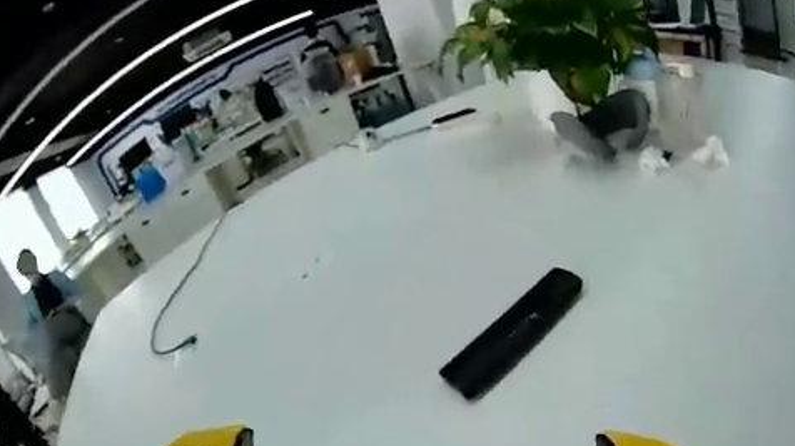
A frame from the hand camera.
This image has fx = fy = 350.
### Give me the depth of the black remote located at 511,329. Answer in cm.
About 28.3 centimetres

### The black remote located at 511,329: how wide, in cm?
About 3.9 centimetres

